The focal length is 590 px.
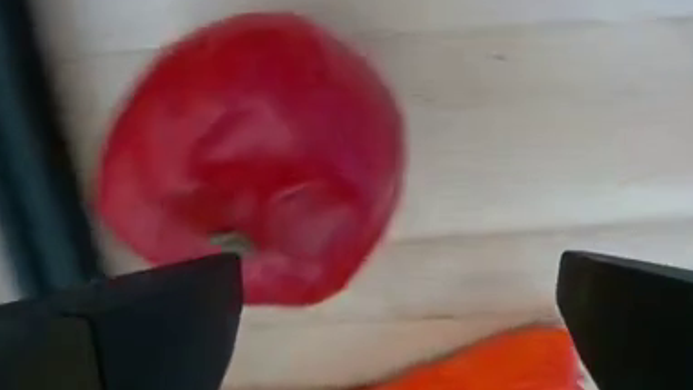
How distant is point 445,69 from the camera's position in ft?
0.53

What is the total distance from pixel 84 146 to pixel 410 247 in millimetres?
102

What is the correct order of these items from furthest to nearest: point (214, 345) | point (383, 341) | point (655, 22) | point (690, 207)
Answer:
1. point (383, 341)
2. point (690, 207)
3. point (655, 22)
4. point (214, 345)

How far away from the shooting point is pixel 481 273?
18.7 cm

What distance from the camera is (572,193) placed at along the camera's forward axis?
17.5 cm

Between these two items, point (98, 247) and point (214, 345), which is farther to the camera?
point (98, 247)

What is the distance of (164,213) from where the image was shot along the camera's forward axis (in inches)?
4.57

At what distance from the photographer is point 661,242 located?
7.12 inches

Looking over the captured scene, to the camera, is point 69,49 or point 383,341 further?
point 383,341

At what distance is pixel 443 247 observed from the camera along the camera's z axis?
0.18 m

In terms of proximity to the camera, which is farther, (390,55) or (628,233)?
(628,233)

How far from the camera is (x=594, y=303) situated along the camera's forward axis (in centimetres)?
10.1

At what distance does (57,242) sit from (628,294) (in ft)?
0.48

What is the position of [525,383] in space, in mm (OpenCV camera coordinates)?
(54, 57, 180)

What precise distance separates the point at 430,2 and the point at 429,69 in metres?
0.02

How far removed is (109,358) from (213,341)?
0.03 meters

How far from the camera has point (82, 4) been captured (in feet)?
0.50

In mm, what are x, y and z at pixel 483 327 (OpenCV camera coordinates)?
(45, 44, 196)

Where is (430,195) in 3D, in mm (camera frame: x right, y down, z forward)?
(25, 0, 176)

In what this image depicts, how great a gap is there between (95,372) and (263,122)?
5.6 cm

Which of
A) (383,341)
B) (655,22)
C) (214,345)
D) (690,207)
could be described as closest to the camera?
(214,345)

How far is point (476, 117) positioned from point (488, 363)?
8.0 cm

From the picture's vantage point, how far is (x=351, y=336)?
0.650ft
